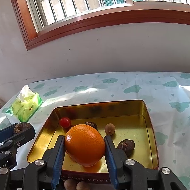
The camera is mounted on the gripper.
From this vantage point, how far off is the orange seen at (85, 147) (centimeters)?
10.0 centimeters.
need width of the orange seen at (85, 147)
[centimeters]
3.5 centimeters.
